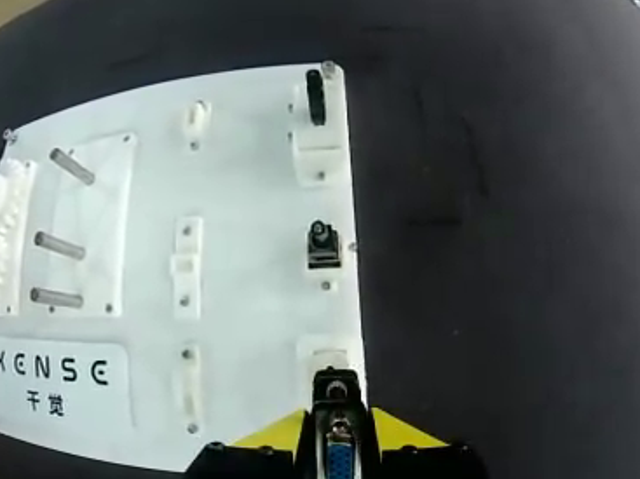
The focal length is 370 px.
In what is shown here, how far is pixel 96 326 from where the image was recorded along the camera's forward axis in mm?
193

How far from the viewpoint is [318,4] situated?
10.25 inches

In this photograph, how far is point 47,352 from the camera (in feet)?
0.614

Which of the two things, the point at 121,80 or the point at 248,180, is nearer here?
the point at 248,180

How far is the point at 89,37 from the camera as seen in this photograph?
0.267 metres

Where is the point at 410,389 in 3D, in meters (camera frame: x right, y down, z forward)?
(0.049, 0.083, 0.188)

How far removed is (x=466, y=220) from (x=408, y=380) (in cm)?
10.1

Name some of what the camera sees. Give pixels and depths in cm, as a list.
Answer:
- white board [255,295]: 19.5 cm
- multi-pin plug [337,469]: 9.0 cm

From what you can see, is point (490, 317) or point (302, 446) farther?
point (490, 317)

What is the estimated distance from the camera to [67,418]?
0.177 m

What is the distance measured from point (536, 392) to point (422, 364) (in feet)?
0.258

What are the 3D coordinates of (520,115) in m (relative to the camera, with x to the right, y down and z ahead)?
(0.142, -0.095, 0.230)

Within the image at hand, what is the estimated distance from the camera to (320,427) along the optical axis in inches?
3.89

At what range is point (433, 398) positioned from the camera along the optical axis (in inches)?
7.33

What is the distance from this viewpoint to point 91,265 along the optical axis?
0.197 metres

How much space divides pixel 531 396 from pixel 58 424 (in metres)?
0.306

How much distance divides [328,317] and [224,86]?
0.168m

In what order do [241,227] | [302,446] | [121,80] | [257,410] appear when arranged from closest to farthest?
[302,446], [257,410], [241,227], [121,80]
